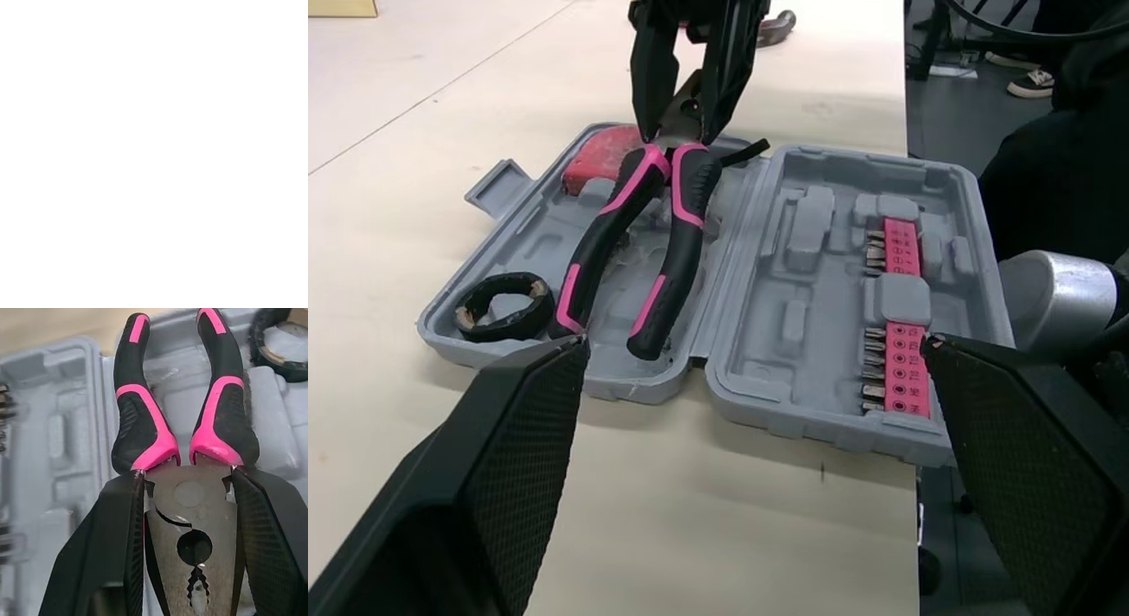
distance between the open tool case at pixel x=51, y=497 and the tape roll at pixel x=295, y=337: 6.0 in.
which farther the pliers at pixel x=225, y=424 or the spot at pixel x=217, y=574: The pliers at pixel x=225, y=424.
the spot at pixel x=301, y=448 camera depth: 6.1 in.
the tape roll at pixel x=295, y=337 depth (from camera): 6.9 in.
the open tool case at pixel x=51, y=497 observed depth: 6.9 in.
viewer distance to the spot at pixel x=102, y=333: 8.7 in.
